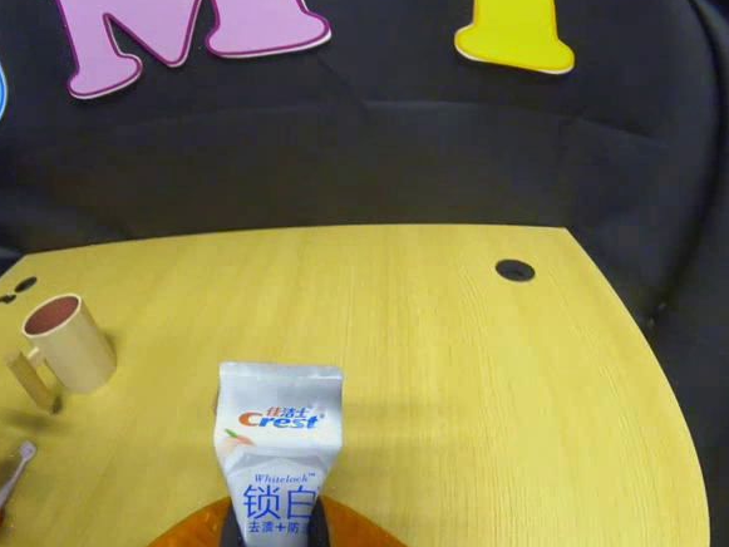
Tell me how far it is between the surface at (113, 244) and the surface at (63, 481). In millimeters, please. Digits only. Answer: 585
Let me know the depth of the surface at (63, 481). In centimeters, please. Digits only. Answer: 25.7
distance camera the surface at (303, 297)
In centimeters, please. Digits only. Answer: 51.6
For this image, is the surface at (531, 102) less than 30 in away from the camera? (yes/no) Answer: Yes
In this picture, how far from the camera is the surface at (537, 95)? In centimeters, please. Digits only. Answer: 47.7
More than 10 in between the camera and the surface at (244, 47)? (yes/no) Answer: Yes
